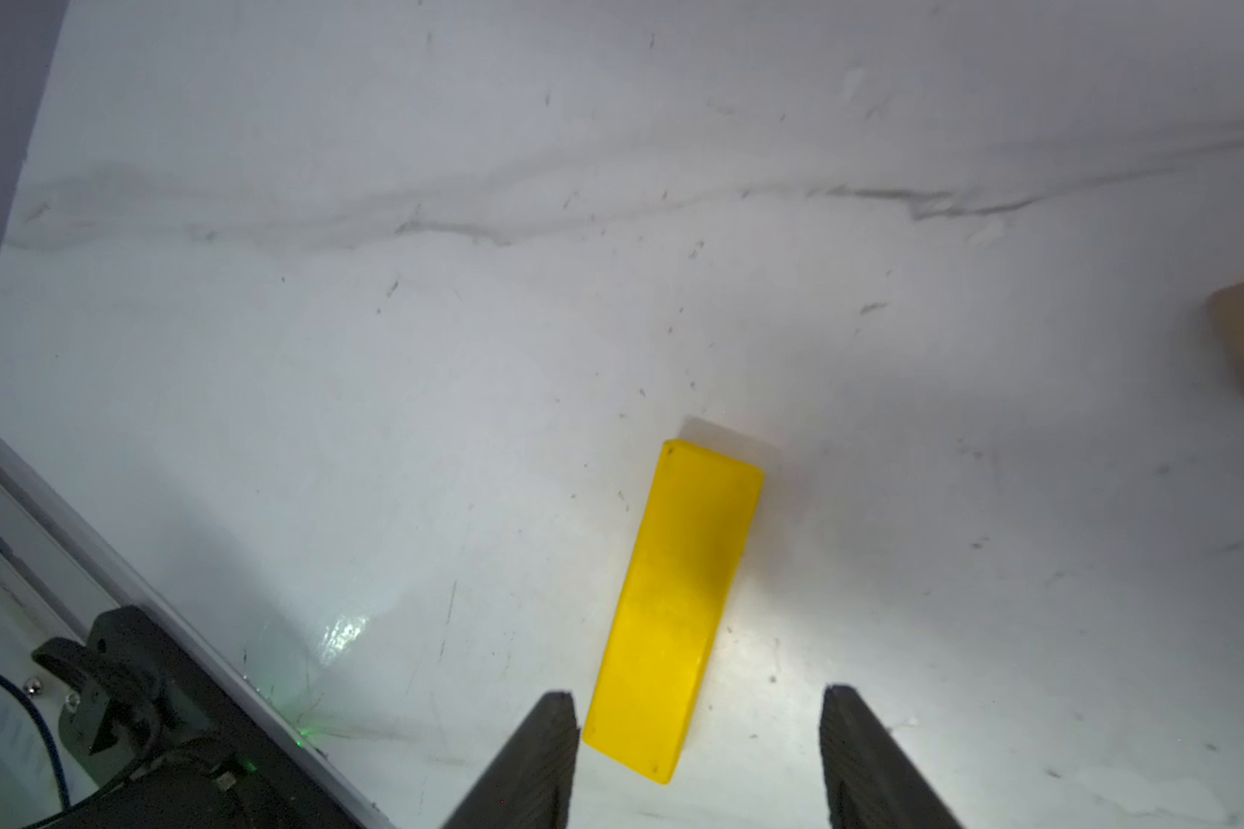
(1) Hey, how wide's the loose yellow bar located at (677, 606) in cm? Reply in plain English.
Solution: Best guess: 3.1 cm.
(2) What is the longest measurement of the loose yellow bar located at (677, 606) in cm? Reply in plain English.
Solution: About 9.4 cm, I think.
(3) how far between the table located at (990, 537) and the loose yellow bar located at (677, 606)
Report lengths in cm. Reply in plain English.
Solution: I get 9.1 cm.
